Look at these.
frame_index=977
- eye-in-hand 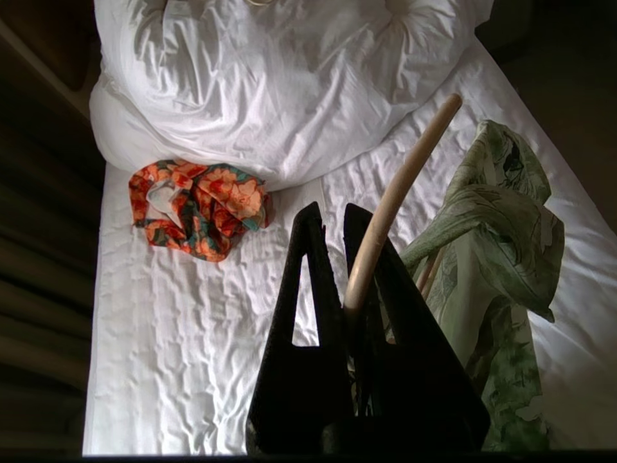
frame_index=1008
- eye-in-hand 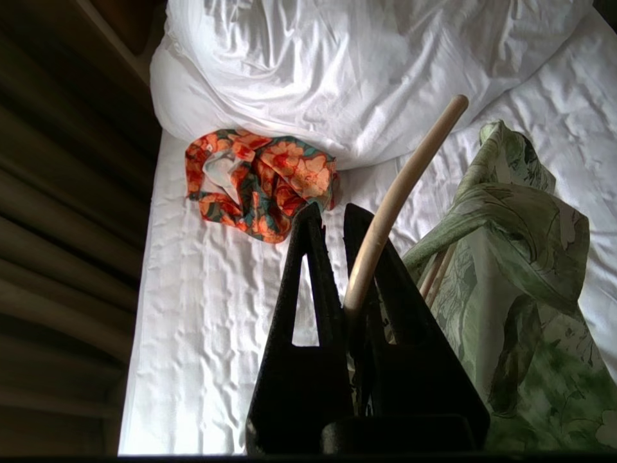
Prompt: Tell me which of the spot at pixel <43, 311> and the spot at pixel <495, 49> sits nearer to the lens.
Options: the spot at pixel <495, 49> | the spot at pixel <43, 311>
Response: the spot at pixel <495, 49>

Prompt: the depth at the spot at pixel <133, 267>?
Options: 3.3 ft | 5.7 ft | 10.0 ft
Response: 5.7 ft

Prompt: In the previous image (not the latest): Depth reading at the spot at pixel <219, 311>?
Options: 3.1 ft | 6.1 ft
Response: 3.1 ft

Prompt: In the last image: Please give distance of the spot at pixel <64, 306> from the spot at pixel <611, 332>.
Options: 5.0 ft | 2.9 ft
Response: 5.0 ft

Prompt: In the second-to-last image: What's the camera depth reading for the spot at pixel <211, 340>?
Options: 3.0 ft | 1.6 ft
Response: 3.0 ft

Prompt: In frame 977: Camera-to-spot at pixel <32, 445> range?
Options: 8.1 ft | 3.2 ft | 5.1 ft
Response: 5.1 ft

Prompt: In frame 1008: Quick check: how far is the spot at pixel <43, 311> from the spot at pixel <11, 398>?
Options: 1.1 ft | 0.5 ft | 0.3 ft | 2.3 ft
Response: 1.1 ft

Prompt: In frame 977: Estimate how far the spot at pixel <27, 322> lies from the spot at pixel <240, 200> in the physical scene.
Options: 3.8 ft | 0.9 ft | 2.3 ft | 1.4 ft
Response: 3.8 ft

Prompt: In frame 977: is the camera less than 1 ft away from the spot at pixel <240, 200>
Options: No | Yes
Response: No

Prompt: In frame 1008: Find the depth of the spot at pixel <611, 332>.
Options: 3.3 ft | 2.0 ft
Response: 2.0 ft

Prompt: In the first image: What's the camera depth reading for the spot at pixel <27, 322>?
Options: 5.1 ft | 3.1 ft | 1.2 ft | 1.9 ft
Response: 5.1 ft

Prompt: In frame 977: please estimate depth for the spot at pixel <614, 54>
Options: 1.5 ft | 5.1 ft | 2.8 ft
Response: 5.1 ft

